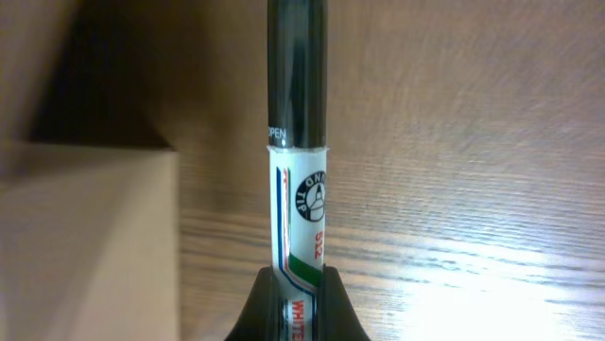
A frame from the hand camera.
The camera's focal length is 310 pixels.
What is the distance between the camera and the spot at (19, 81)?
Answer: It's 16.6 cm away.
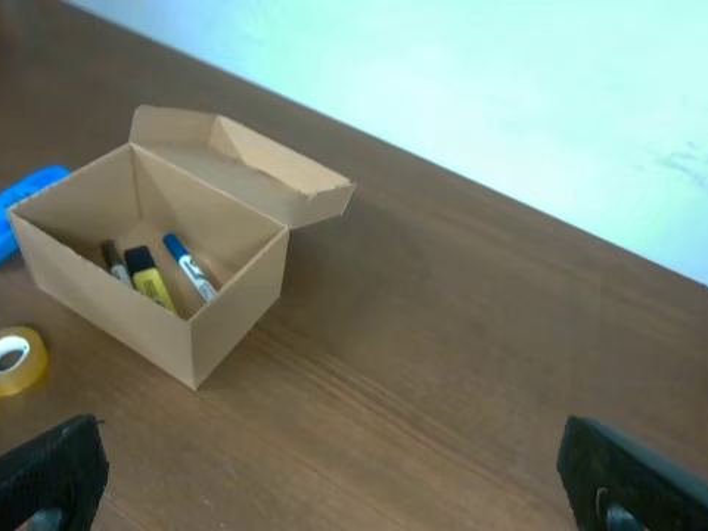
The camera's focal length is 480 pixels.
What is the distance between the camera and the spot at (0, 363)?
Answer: It's 39.3 cm away.
